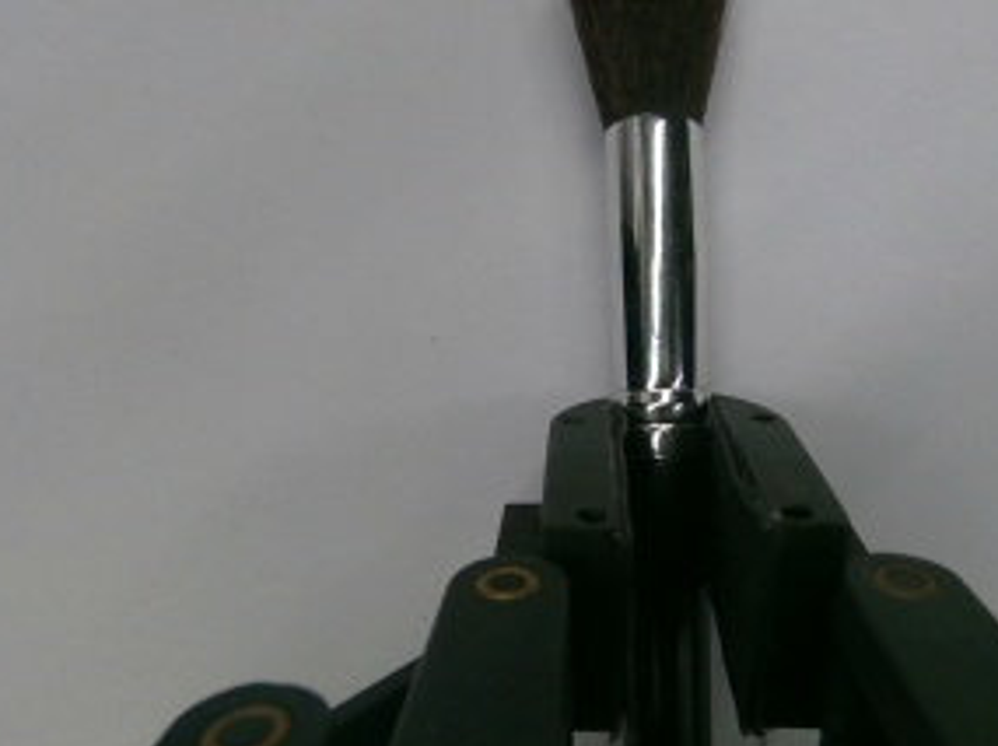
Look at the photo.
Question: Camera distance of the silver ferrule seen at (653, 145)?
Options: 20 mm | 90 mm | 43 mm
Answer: 90 mm

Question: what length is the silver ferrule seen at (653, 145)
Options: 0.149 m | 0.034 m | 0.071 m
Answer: 0.034 m

